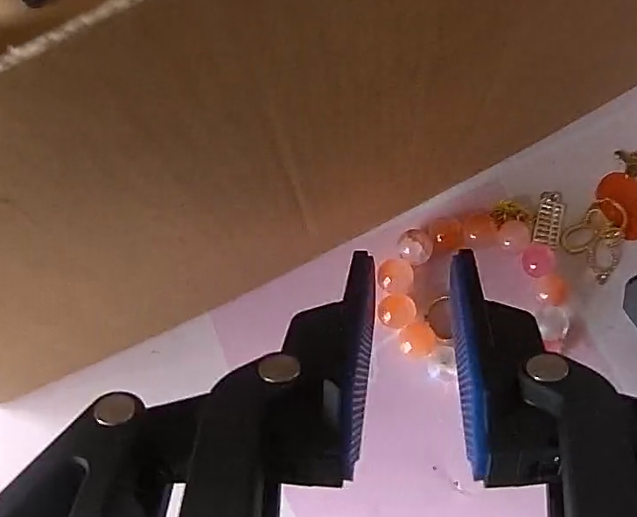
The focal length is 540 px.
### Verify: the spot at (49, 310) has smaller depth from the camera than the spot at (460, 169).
Yes.

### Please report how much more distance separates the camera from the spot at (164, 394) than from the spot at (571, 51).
4.4cm.

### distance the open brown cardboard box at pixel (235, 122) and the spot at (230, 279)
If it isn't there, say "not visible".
6.8cm.

